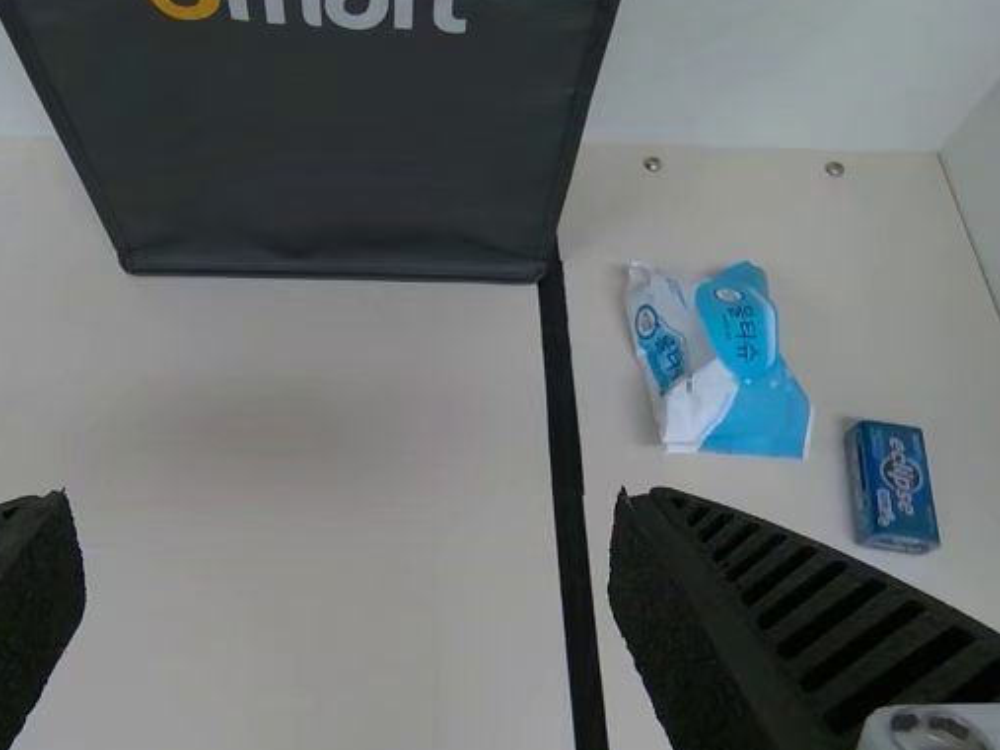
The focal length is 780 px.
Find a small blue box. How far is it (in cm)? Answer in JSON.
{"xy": [894, 484], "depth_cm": 45.6}
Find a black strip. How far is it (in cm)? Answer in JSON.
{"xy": [571, 541], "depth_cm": 45.7}
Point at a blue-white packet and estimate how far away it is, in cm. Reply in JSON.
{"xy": [722, 366], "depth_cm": 44.0}
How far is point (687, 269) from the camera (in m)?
0.55
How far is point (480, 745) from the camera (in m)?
0.41
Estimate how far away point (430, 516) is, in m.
0.46
